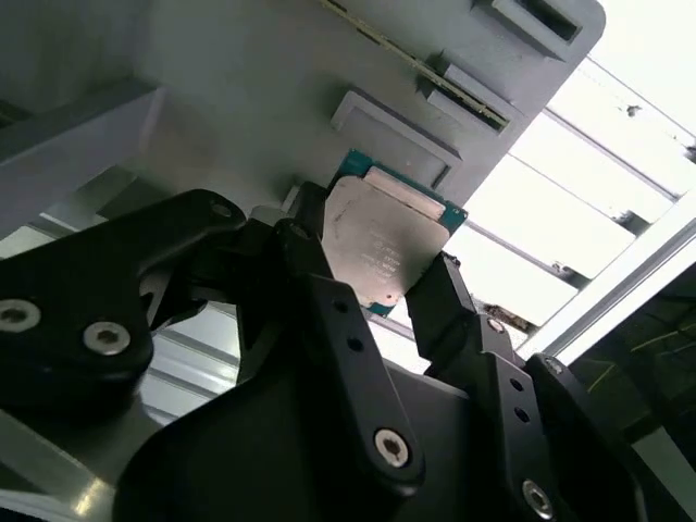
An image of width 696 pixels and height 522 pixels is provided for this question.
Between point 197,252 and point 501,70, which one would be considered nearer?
point 197,252

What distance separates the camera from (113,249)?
79 mm

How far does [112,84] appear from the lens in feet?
0.599

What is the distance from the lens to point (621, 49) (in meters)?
0.173

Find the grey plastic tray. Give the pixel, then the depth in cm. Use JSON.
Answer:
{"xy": [251, 98], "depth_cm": 18.4}

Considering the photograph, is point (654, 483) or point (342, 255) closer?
point (654, 483)

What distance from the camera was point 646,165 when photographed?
19.9cm

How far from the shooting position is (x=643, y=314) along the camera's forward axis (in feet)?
3.883

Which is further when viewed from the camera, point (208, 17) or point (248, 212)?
point (248, 212)

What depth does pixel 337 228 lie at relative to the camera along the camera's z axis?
5.74 inches

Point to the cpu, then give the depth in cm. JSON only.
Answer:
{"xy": [383, 245], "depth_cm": 14.9}

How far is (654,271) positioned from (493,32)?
0.155 m

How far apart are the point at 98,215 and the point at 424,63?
14.5cm

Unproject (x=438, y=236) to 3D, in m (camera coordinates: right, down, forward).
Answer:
(0.031, -0.007, 0.147)

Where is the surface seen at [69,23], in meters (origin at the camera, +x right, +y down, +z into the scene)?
(-0.111, -0.094, 0.171)

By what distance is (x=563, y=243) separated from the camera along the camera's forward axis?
8.72 inches

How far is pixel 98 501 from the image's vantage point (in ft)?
0.176

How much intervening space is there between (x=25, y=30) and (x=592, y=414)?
240 mm

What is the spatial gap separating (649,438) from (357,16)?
5.877ft
